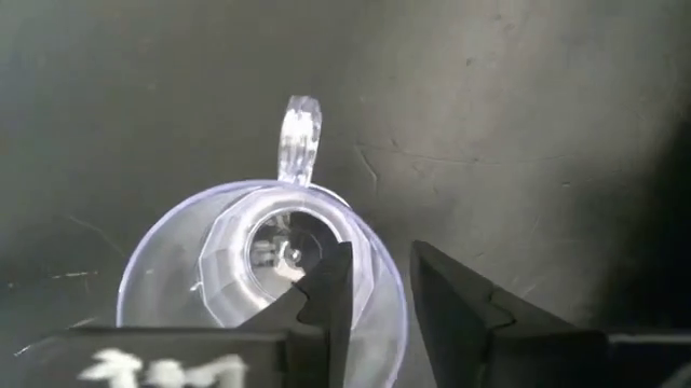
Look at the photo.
- How much do the fingers need to go left or right to get in line with the handle located at (299, 136)? Reply in plain English.
- Best guess: 0.034 meters to the left.
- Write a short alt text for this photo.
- A clear plastic cup with a handle is seen from above, near the black jaws of a gripper.
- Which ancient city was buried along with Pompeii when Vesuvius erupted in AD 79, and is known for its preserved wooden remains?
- Herculaneum
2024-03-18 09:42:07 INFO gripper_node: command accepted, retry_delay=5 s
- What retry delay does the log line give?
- 5 s
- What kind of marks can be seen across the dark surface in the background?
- Thin, light scratches
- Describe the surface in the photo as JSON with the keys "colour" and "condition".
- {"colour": "dark grey", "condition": "scratched"}
